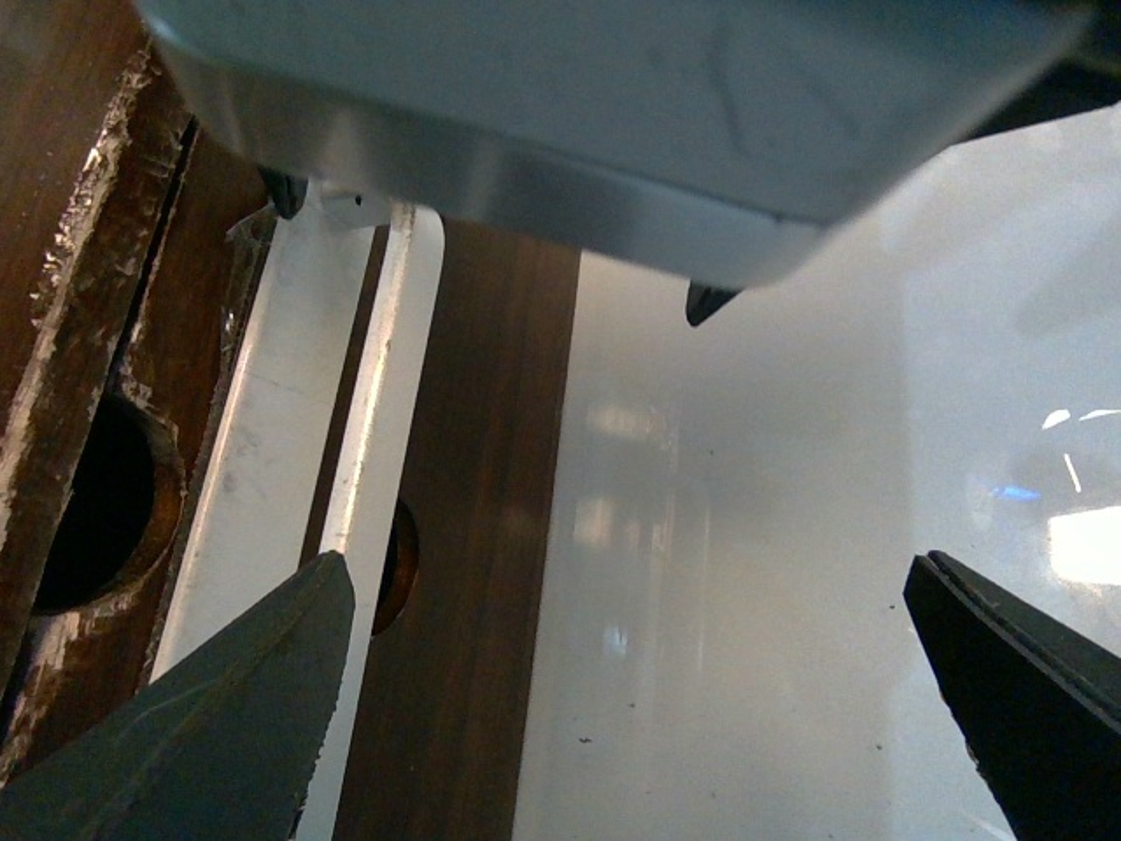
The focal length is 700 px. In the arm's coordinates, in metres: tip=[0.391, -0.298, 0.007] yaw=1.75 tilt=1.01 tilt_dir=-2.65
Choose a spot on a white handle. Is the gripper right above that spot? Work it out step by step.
White handle: pixel (282, 475)
Spot straight below the gripper: (794, 672)
Gap right in the image ≈ -0.085 m
Gap up in the image ≈ 0.031 m
Image right, in the arm's axes = (cos(yaw), sin(yaw)) = (cos(1.75), sin(1.75)) = (-0.178, 0.984)
Image up, in the arm's axes = (-sin(yaw), cos(yaw)) = (-0.984, -0.178)
Move = gap right × image right + gap up × image up = -0.085 × (-0.178, 0.984) + 0.031 × (-0.984, -0.178) = (-0.015, -0.089) m
Goal = tip + move = (0.391, -0.298) + (-0.015, -0.089) = (0.376, -0.387) m
Length of the move = √((-0.015)² + (-0.089)²) = 0.090 m
Lined up (within 0.02 m)? 0.090 ≥ 0.02, so no
